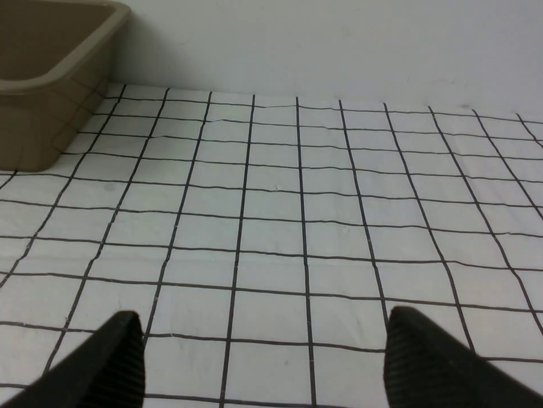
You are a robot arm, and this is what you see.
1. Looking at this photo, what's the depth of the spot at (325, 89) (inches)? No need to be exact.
~23 inches
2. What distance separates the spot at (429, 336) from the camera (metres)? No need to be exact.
~0.10 metres
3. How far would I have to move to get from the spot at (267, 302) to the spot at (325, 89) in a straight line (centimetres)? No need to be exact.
~32 centimetres
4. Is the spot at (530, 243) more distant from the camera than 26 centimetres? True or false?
True
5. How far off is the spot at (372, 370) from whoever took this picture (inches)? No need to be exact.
~11 inches
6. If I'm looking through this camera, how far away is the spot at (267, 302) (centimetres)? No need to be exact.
~32 centimetres
